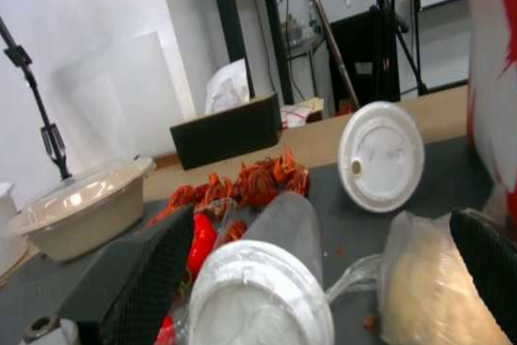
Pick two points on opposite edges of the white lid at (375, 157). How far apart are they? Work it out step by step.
True size ≈ 9.4 cm
Edges: (337, 157), (423, 157)
Size in pixels = 423 - 337 = 86 px
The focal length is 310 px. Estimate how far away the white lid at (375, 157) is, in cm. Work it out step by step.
Distance = focal length * true size / size in pixels = 310 * 9.4 / 86 = 33.9 cm
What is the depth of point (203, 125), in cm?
67.1
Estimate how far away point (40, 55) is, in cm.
80.6
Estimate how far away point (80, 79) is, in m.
0.811
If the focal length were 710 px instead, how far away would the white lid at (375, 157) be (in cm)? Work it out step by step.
Distance = focal length * true size / size in pixels = 710 * 9.4 / 86 = 77.6 cm
